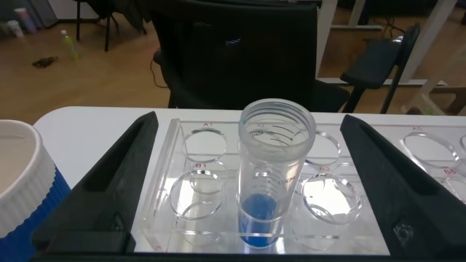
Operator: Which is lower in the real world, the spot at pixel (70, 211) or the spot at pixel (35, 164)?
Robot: the spot at pixel (35, 164)
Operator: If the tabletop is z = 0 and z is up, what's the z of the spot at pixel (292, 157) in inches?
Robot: 4in
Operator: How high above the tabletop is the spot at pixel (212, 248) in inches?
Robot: 0in
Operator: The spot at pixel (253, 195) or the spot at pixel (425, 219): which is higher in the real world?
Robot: the spot at pixel (425, 219)
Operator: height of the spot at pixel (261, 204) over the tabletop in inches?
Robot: 3in
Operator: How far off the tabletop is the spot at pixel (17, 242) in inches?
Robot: 2in
